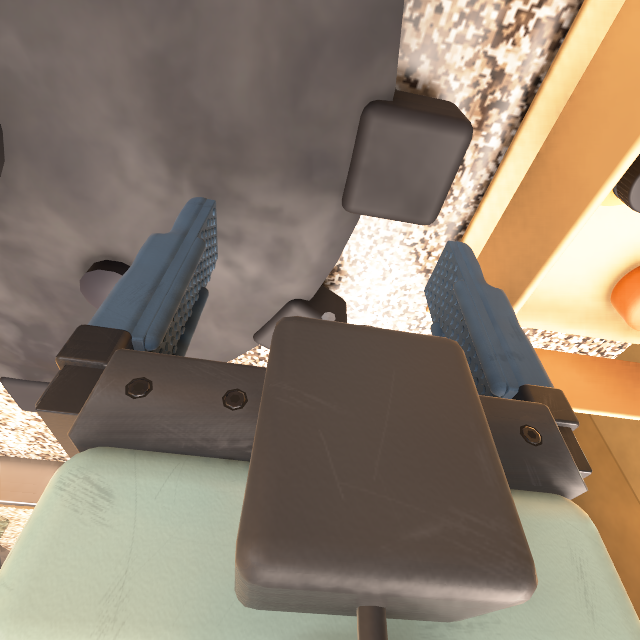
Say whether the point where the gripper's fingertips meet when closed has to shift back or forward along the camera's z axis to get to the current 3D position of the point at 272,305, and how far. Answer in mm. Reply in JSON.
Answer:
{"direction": "forward", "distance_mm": 60}

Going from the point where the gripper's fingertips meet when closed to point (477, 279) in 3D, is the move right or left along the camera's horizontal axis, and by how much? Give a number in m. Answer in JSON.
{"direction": "right", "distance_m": 0.053}

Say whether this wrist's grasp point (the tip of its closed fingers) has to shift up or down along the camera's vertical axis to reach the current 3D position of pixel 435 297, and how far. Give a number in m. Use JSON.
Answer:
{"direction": "down", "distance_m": 0.021}

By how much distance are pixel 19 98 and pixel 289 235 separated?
0.119 metres

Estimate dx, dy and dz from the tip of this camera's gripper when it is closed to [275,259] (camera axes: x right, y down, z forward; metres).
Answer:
(-0.028, -0.002, 0.037)

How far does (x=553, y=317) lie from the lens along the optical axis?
26.5cm

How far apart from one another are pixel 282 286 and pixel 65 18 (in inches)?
5.31

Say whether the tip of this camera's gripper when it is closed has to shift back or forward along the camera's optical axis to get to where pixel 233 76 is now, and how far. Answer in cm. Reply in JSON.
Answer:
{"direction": "back", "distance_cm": 2.1}

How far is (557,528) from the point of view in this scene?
2.40 inches

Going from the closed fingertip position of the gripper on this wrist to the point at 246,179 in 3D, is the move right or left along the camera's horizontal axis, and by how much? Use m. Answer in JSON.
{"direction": "left", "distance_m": 0.037}

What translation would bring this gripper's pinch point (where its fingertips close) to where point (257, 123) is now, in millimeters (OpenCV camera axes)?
(-29, -49, -9)

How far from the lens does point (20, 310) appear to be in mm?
225

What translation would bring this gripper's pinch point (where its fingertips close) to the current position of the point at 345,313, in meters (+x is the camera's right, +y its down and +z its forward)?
(0.013, 0.026, 0.087)

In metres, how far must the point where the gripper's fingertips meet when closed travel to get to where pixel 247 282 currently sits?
0.067

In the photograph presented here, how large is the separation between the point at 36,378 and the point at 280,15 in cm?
29.5

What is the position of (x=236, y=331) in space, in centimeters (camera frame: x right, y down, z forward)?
(-5.4, 0.7, 23.2)

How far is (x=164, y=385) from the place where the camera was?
68mm

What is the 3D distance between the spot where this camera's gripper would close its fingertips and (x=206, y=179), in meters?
0.065

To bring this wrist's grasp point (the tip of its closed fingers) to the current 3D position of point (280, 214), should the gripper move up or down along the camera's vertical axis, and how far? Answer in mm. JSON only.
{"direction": "up", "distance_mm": 20}

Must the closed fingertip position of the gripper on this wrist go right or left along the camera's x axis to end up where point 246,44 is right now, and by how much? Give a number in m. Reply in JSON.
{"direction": "left", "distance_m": 0.030}
